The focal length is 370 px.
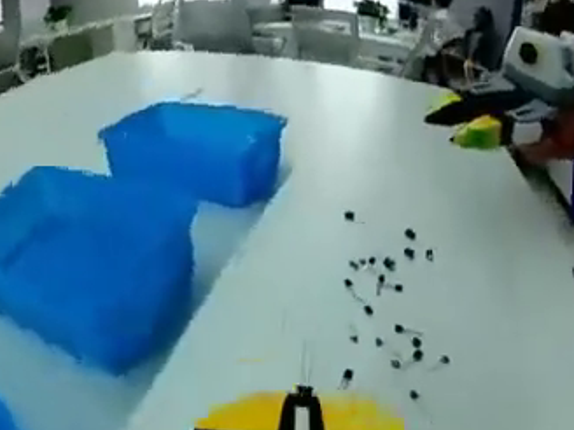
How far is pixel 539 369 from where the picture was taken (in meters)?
0.19

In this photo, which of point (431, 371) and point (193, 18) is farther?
point (193, 18)

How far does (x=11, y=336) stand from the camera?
0.603 feet

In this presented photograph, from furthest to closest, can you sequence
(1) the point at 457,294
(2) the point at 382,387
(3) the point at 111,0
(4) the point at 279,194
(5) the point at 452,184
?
1. (3) the point at 111,0
2. (5) the point at 452,184
3. (4) the point at 279,194
4. (1) the point at 457,294
5. (2) the point at 382,387

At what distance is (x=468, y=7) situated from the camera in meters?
3.59

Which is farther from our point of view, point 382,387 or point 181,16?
point 181,16

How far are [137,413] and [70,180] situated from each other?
7.60 inches

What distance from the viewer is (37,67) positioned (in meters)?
3.29

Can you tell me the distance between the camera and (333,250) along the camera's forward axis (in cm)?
28.8

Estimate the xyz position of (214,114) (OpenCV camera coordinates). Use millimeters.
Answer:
(-84, -116, 409)

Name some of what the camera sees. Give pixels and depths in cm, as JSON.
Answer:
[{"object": "white table", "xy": [525, 352], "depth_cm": 20.5}]

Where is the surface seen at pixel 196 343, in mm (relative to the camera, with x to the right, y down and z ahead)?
(-54, 76, 205)

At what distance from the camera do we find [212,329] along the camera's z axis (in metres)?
0.21

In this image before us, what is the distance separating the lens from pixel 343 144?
47.9cm

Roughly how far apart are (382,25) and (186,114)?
317.8cm

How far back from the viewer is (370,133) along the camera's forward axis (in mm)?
521

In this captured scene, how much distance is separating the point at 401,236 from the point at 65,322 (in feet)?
0.87

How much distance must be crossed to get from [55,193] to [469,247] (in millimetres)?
370
